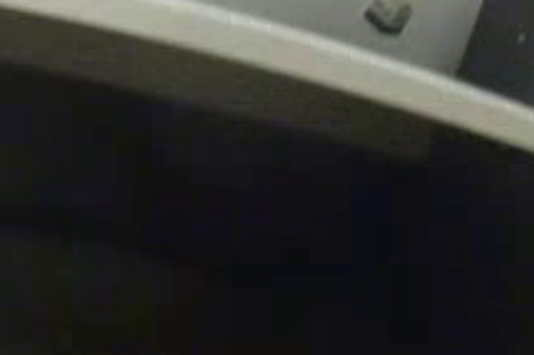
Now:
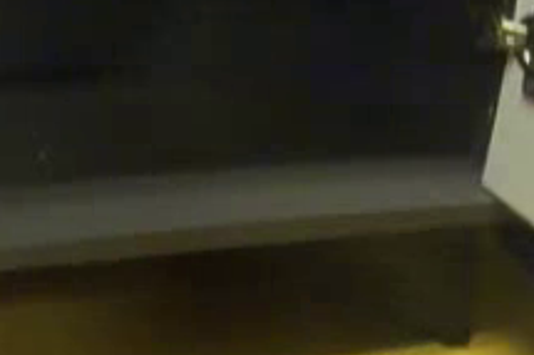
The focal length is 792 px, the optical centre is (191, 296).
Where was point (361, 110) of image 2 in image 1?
[403, 346]
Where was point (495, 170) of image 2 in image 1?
out of view
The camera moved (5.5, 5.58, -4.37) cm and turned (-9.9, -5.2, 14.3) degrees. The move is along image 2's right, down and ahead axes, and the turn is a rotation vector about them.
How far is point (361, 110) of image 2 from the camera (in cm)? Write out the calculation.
In image 1: (403, 346)
Lens distortion: too large to triangulate
Estimated depth ~ 50.1 cm
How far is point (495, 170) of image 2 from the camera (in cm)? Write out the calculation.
In image 1: out of view, so can't triangulate
Estimated depth ~ 39.5 cm
